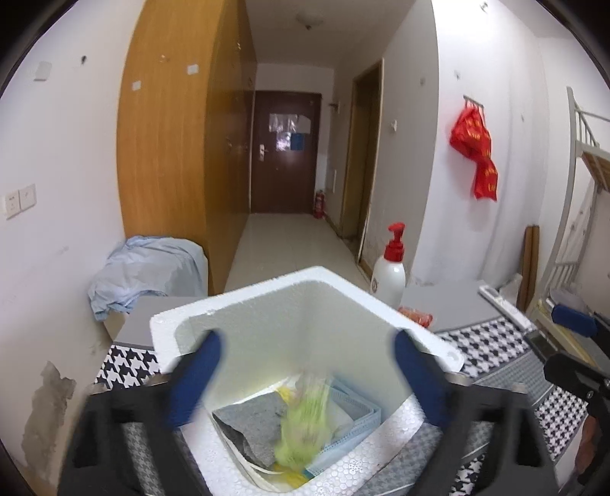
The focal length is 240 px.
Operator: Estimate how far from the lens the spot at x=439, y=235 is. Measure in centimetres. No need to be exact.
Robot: 135 cm
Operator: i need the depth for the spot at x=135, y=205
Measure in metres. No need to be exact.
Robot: 1.10 m
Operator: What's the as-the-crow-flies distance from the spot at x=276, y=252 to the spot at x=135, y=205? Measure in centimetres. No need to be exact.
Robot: 157 cm
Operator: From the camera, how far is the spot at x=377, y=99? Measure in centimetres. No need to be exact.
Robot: 167 cm
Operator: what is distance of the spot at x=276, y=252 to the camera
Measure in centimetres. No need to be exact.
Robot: 249 cm
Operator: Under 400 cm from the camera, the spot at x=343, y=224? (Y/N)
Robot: Y
